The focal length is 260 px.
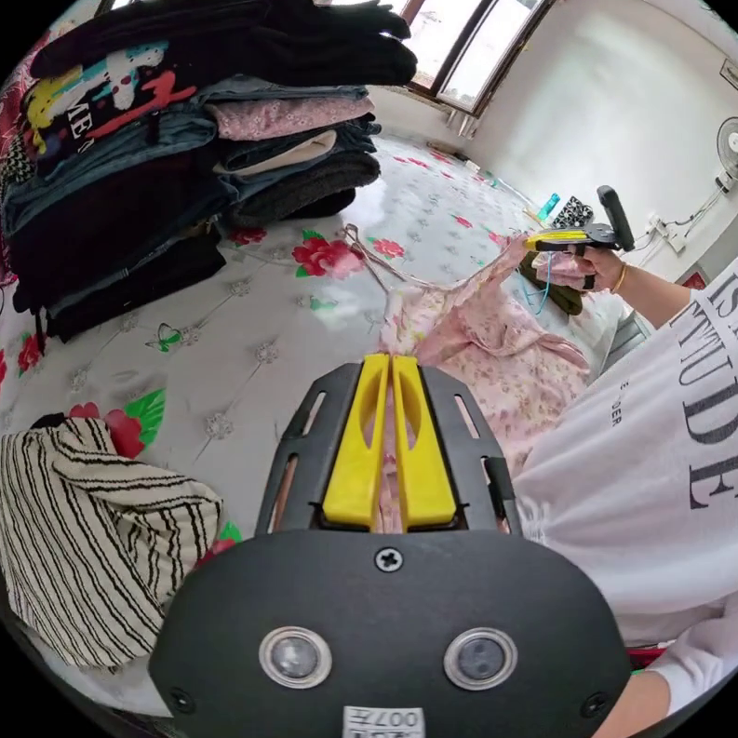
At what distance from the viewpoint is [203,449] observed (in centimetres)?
27.2

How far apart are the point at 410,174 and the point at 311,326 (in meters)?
1.07

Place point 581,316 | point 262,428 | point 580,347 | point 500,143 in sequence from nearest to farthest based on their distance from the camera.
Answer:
point 262,428, point 580,347, point 581,316, point 500,143

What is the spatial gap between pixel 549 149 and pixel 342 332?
233.9 centimetres

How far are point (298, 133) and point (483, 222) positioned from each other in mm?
893

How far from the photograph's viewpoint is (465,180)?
52.35 inches

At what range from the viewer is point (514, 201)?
1.48 metres

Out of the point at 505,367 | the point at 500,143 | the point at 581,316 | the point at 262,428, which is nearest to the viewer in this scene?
the point at 262,428

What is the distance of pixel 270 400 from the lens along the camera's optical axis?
33.0cm

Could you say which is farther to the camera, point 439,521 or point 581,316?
point 581,316

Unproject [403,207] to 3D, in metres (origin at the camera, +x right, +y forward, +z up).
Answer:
(0.105, 0.758, 0.534)

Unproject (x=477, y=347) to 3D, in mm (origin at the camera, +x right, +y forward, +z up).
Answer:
(209, 474, 41)

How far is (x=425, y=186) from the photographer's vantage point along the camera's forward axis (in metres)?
0.97

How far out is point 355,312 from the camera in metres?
0.45

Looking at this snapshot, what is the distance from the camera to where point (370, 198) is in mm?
724

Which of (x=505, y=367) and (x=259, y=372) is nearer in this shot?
(x=259, y=372)

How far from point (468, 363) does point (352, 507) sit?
429 mm

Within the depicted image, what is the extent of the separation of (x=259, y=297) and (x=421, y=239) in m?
0.48

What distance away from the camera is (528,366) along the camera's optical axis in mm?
482

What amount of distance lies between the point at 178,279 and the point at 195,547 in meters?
0.38

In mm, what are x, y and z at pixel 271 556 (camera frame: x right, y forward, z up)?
(-23, 48, -42)

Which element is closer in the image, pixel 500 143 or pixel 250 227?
pixel 250 227

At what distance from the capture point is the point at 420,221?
730 millimetres
